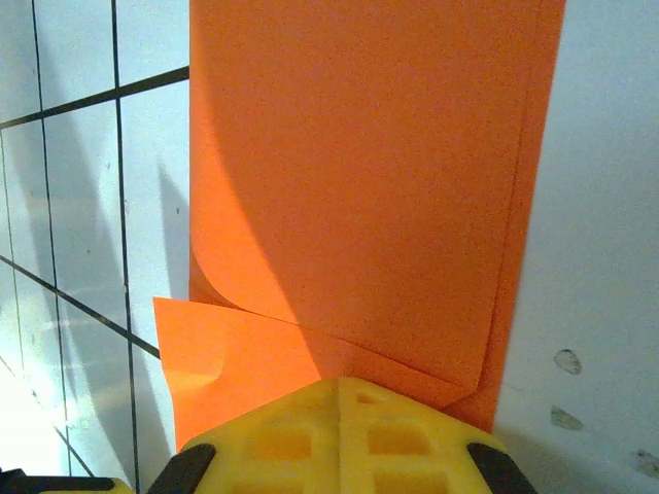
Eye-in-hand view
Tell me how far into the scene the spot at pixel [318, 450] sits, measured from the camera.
2.5 inches

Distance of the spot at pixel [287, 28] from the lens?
3.7 inches

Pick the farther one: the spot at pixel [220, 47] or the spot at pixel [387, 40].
the spot at pixel [220, 47]

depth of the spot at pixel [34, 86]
8.9 inches

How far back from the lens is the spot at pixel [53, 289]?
9.5 inches

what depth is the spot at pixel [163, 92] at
5.3 inches

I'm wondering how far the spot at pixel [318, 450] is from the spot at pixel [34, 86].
10.3 inches

